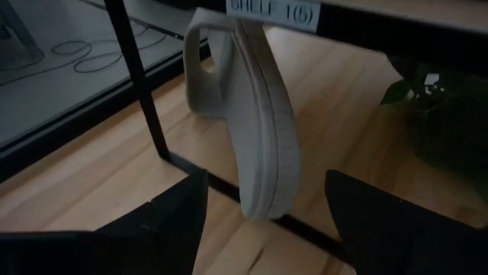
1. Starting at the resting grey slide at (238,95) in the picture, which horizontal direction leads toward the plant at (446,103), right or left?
right
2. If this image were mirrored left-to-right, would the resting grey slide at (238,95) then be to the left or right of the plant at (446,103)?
right
